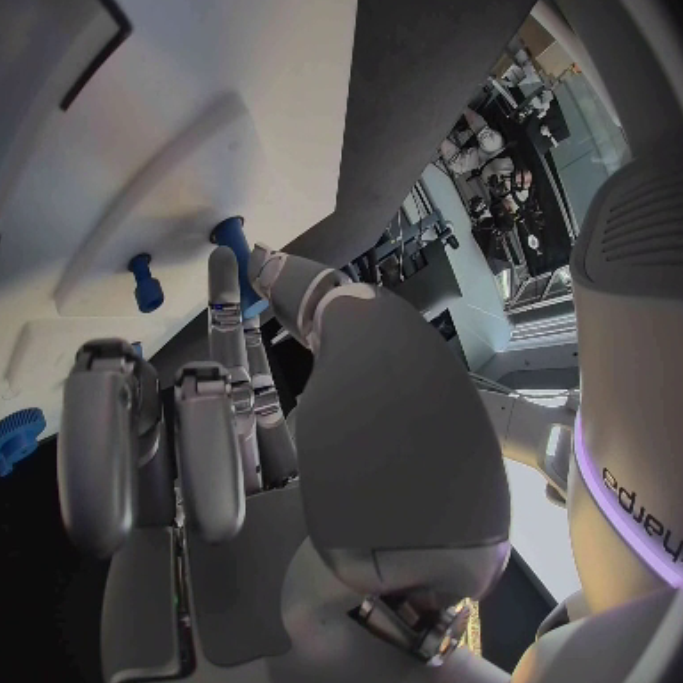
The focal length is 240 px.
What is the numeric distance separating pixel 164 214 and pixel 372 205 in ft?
0.915

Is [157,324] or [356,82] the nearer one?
[356,82]

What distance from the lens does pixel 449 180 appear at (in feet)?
8.608

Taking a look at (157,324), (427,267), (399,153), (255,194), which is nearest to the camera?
(255,194)

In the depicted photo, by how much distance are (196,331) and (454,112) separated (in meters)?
0.344

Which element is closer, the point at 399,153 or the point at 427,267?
the point at 399,153

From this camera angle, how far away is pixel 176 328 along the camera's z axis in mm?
192

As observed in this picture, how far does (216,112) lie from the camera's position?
59 mm

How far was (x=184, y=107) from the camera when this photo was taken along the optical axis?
0.160 feet

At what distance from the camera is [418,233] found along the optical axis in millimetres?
1458

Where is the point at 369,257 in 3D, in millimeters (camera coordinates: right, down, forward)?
(87, -206, 717)

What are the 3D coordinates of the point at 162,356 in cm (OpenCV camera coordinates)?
(-22.0, 1.5, 24.1)

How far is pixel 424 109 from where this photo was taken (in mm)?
152

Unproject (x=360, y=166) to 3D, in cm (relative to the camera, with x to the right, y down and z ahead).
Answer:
(1.9, -11.7, 18.2)

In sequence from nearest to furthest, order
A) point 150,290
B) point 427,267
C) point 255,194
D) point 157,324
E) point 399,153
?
point 150,290, point 255,194, point 157,324, point 399,153, point 427,267

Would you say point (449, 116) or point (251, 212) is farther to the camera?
point (449, 116)

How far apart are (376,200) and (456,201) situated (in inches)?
120.76

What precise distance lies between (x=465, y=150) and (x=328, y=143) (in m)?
2.861

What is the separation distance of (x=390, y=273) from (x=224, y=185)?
1538 millimetres

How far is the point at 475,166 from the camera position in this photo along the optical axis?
2198mm

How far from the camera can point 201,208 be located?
9.0cm

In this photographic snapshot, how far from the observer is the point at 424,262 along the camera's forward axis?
4.997 ft

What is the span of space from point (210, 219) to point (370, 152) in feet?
0.440
